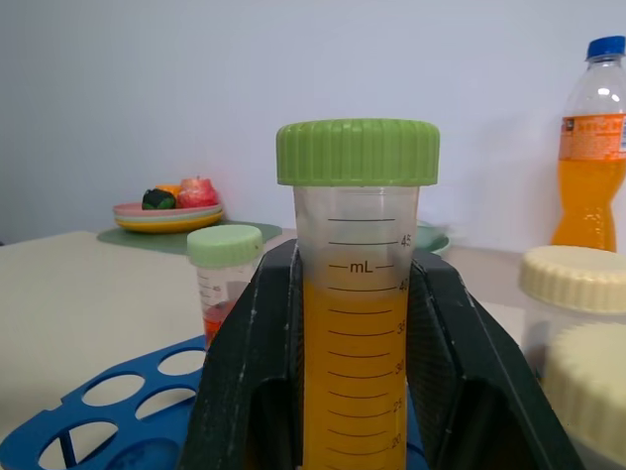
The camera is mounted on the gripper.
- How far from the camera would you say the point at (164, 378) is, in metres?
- 0.192 m
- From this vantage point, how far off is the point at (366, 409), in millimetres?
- 85 mm
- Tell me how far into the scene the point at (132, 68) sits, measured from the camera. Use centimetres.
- 78.3 cm
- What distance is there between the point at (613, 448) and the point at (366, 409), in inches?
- 1.8 in
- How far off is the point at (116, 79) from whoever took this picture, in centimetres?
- 80.5 cm
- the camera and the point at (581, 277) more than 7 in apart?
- No
